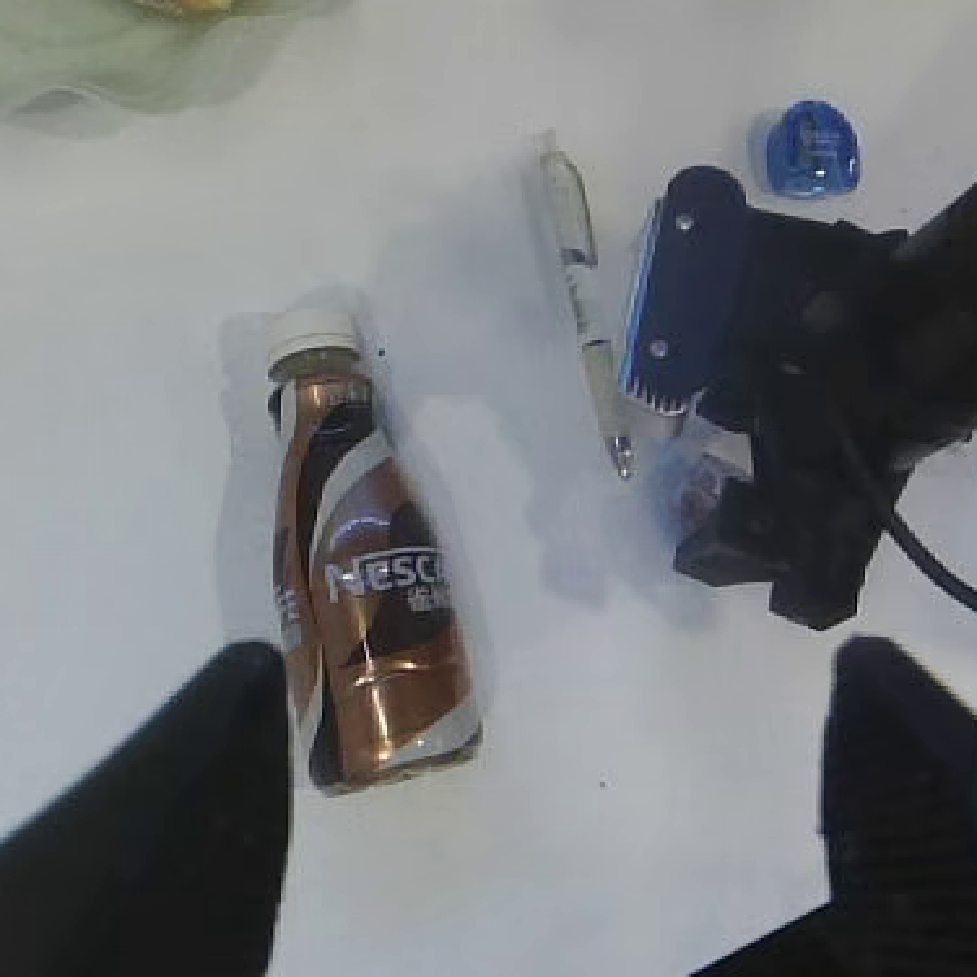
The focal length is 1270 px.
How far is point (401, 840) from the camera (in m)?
0.444
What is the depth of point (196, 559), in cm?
45.6
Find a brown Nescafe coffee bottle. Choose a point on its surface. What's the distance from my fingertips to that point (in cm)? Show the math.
Where the fingertips would meet: at (561, 729), depth: about 12.0 cm
Brown Nescafe coffee bottle: at (370, 632), depth: about 40.6 cm
Ahead = object depth - fingertip depth = 40.6 - 12.0 = 28.6 cm
Right of the fingertips: about -5.6 cm
Down from the fingertips: about 4.5 cm
Straight-line distance = sqrt(ahead^2 + right^2 + down^2) = sqrt(28.6^2 + (-5.6)^2 + 4.5^2) = 29.5 cm
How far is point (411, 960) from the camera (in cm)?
43.4
